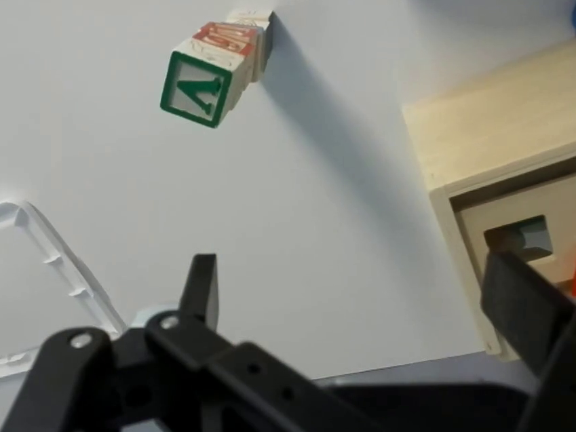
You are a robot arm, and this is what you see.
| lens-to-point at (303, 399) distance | 84 mm |
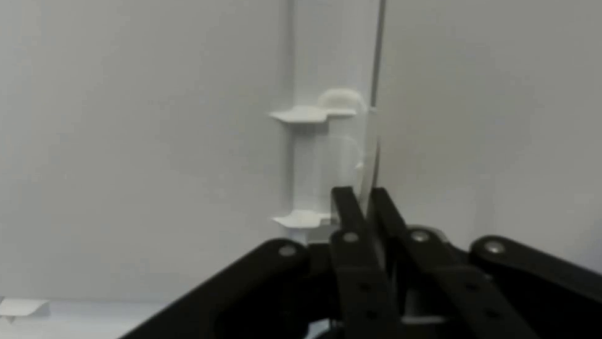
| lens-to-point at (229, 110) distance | 154 mm |
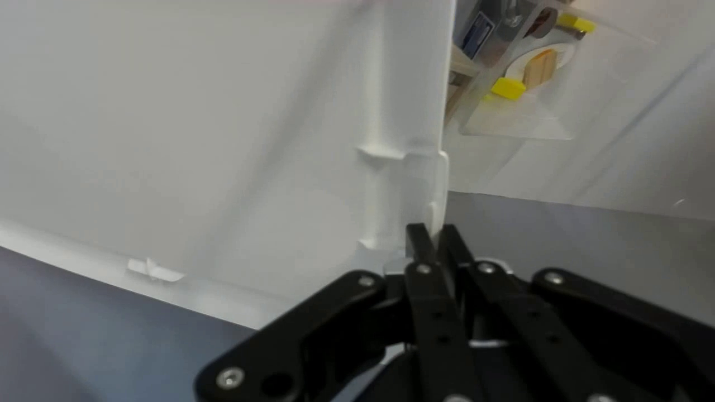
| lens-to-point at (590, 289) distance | 115 mm |
